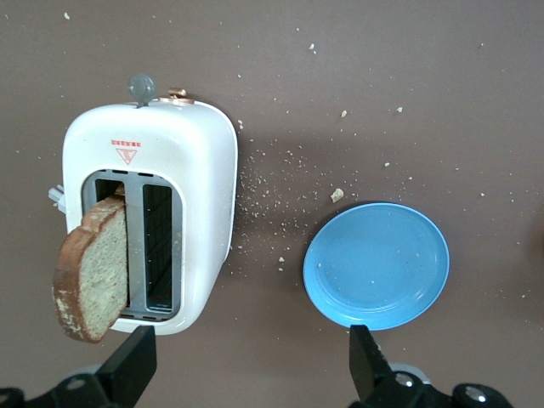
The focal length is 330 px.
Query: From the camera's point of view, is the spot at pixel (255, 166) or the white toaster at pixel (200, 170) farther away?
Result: the spot at pixel (255, 166)
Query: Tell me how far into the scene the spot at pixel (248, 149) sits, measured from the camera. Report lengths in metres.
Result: about 0.425 m
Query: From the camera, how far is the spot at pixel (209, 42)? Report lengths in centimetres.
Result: about 38.5 cm
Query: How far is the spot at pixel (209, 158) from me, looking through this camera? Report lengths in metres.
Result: about 0.285 m
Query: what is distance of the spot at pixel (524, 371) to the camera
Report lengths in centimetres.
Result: about 53.2 cm
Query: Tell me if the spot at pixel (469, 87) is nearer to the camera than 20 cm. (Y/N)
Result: N
